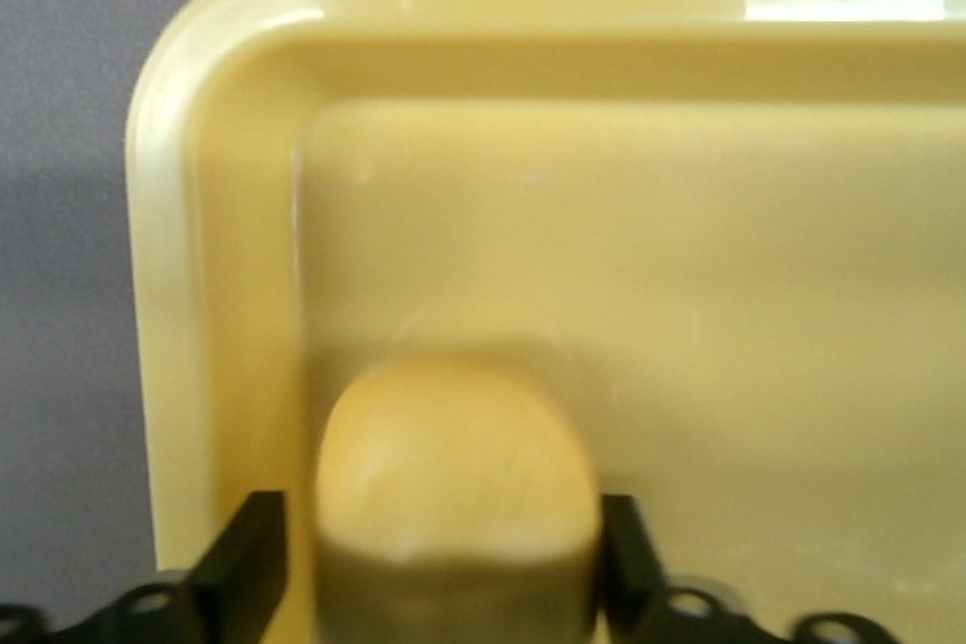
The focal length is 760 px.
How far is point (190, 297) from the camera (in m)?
0.163
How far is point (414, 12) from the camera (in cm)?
14.1
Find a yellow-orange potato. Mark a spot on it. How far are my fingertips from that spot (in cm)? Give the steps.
Where the fingertips would meet: pixel (442, 559), depth ≈ 16.4 cm
Yellow-orange potato: pixel (455, 522), depth ≈ 13.8 cm
Forward = object depth - fingertip depth = 13.8 - 16.4 = -2.6 cm
Right of the fingertips ≈ 0.4 cm
Down from the fingertips ≈ -1.7 cm
Straight-line distance = √(forward² + right² + down²) = √((-2.6)² + 0.4² + (-1.7)²) = 3.1 cm
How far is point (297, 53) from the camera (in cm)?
15.2
